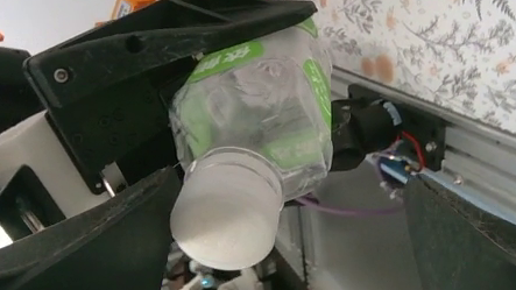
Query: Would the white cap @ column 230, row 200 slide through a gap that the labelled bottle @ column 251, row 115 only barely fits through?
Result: yes
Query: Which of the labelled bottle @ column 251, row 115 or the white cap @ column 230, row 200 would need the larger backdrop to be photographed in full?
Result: the labelled bottle
